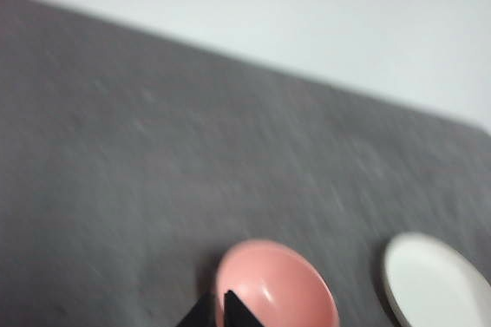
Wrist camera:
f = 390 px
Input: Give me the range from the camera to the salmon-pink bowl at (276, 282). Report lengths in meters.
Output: ~0.404 m.
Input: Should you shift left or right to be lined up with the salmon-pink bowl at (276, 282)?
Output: Right.
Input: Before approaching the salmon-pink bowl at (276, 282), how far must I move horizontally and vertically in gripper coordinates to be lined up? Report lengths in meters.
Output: 0.057 m to the right, 0.141 m down.
